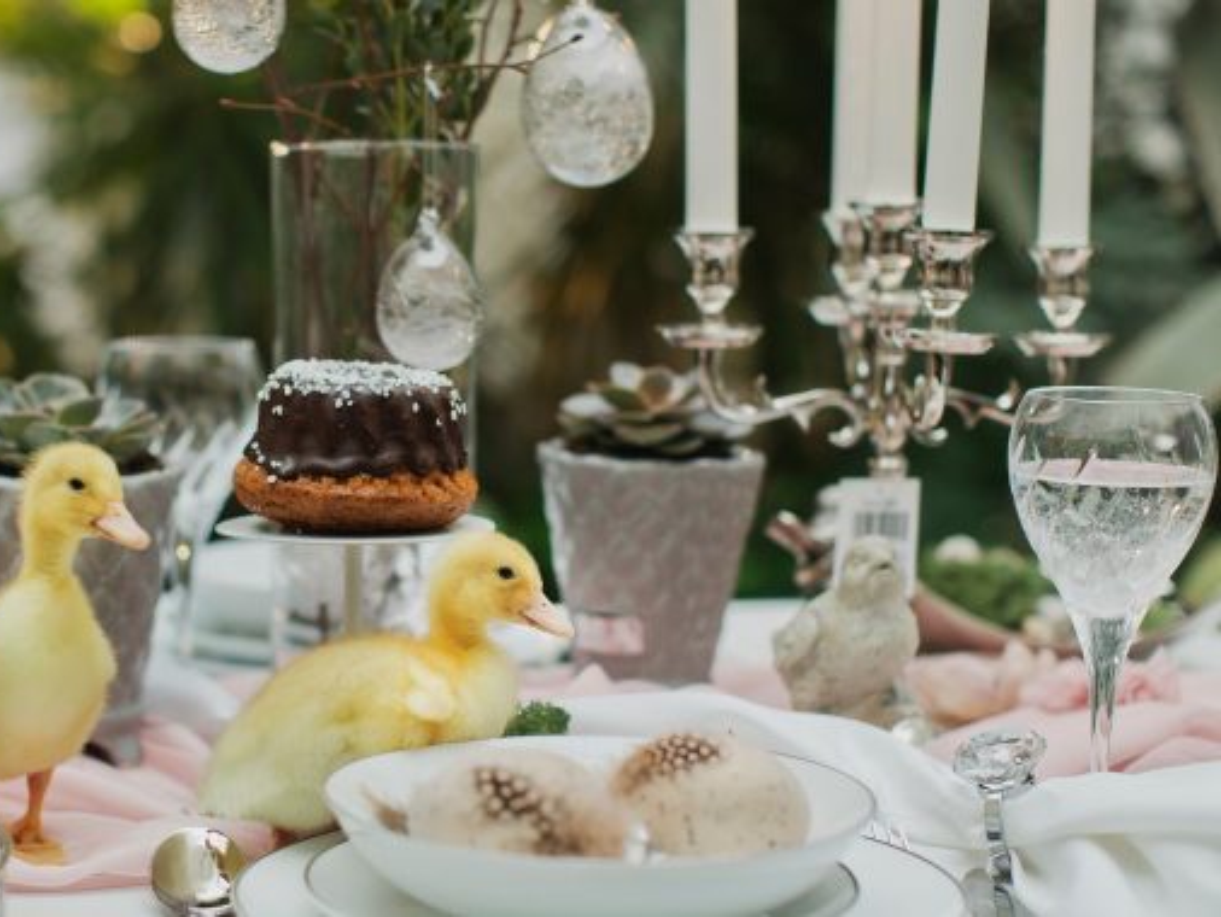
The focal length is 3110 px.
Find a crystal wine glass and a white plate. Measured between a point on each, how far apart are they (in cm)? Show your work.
Crystal wine glass: pixel (1111, 512), depth ≈ 135.7 cm
White plate: pixel (346, 541), depth ≈ 142.7 cm
Offset in the image plane ≈ 33.3 cm
Depth offset = 142.7 - 135.7 = 7.0 cm
Total distance = √(offset in the image plane² + depth offset²) = √(33.3² + 7.0²) = 34.0 cm
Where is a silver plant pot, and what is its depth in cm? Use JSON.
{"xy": [95, 568], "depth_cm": 161.2}
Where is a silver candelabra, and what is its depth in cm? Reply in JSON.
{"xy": [884, 329], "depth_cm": 164.1}
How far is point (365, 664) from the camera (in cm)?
136.0
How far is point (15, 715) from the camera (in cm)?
138.2
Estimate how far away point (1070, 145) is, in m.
1.620
